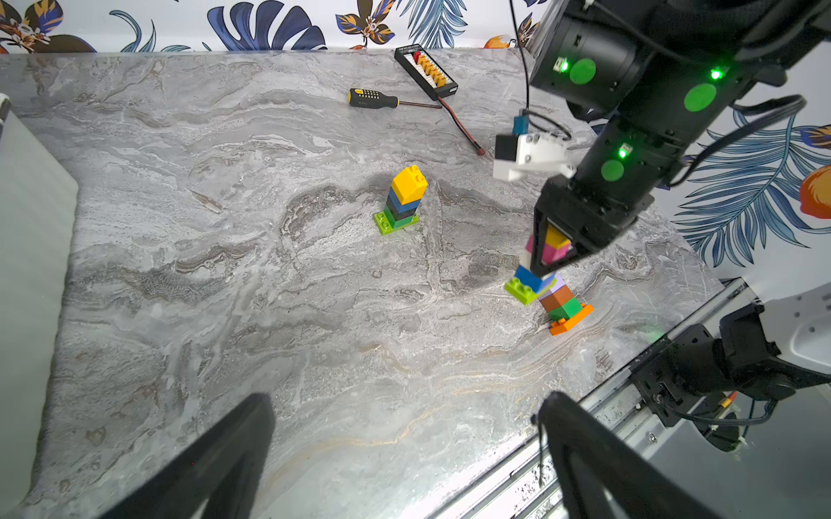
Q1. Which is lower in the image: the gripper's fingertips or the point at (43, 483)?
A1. the point at (43, 483)

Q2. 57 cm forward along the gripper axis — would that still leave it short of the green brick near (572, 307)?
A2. no

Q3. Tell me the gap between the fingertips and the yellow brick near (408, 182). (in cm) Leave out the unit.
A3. 30.1

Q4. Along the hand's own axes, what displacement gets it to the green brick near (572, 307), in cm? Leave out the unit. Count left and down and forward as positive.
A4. (-23.2, 17.0, 26.7)

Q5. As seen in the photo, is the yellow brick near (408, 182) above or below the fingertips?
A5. above

